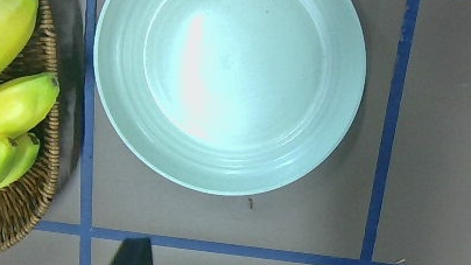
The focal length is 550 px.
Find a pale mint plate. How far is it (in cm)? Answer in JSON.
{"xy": [229, 48], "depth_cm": 41.1}
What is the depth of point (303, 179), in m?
0.45
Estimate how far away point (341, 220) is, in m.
0.45
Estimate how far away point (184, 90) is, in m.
0.42
